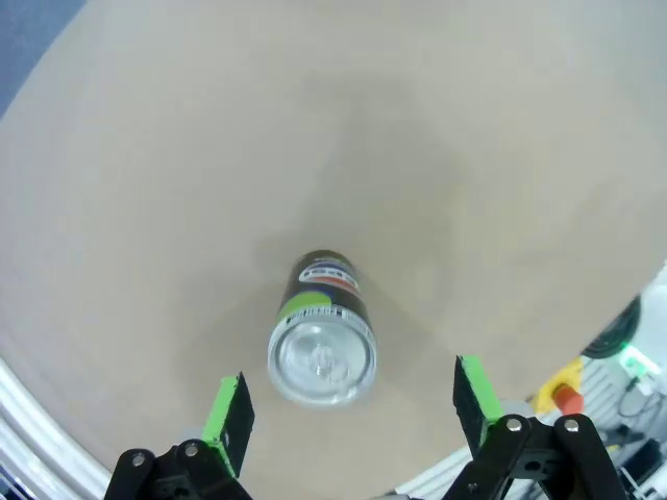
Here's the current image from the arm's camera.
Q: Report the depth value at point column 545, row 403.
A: Looks like 46.2 cm.
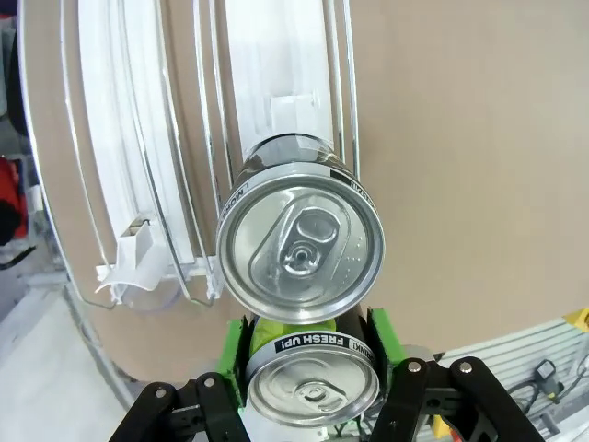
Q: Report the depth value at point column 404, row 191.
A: Looks like 25.4 cm.
